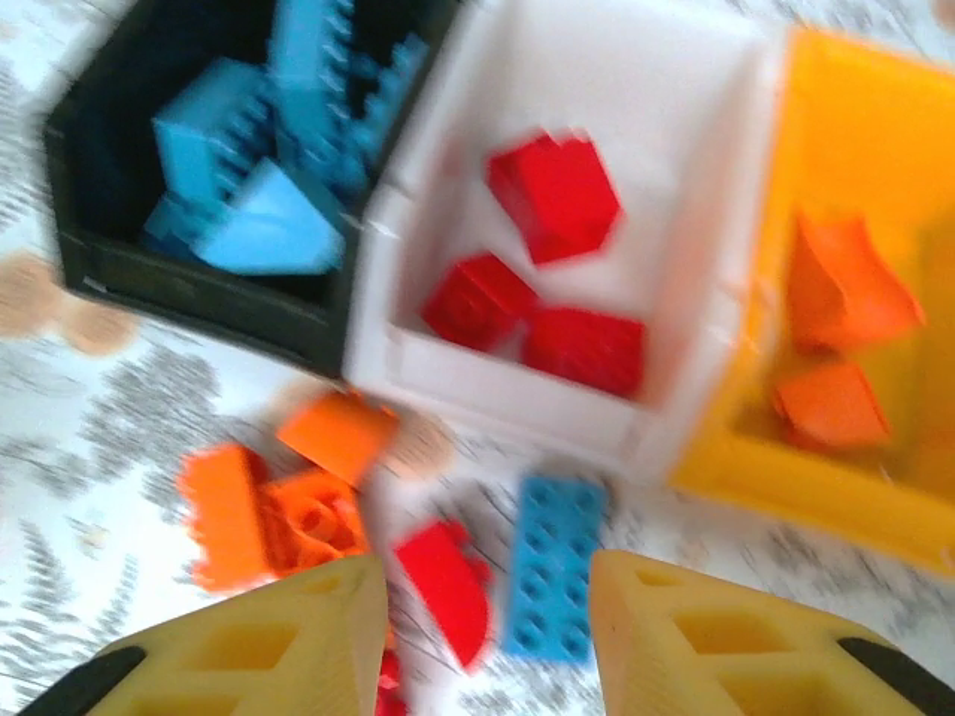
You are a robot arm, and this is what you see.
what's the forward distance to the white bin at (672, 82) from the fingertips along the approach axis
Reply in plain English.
Estimated 0.212 metres.

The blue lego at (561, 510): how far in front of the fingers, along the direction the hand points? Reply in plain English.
That'd be 0.102 metres.

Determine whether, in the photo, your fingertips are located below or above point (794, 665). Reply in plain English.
The fingertips appear above point (794, 665) in the photo.

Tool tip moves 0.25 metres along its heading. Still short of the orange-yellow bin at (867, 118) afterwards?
no

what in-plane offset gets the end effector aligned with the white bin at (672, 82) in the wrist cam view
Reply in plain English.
0.084 metres right and 0.074 metres up, then it's aligned.

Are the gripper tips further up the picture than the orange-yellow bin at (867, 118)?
No.

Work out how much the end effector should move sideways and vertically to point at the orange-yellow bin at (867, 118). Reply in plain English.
0.164 metres right and 0.060 metres up should do it.

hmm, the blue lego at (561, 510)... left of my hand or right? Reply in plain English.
Right, no doubt.

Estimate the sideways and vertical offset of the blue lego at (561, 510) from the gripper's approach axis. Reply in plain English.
In the tool frame, pointing the fingers straight at the blue lego at (561, 510) calls for a shift of 0.029 metres right and 0.071 metres down.

